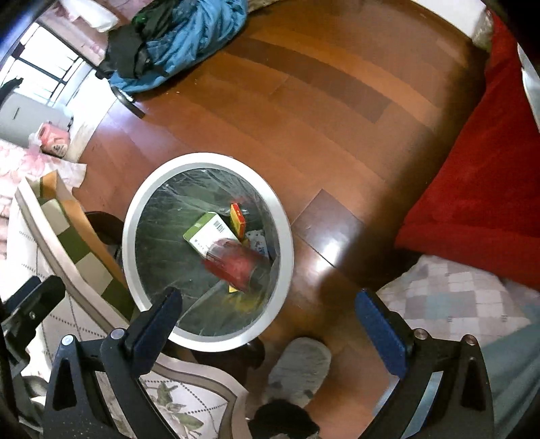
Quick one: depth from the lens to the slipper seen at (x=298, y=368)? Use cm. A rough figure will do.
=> about 38 cm
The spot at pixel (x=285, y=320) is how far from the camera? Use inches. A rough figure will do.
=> about 18 in
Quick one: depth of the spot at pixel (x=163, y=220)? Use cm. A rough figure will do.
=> about 30 cm
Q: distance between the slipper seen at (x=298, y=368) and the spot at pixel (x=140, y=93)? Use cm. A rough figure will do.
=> about 112 cm
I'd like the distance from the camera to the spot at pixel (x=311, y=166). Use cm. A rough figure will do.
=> about 48 cm
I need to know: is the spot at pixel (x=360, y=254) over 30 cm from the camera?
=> yes
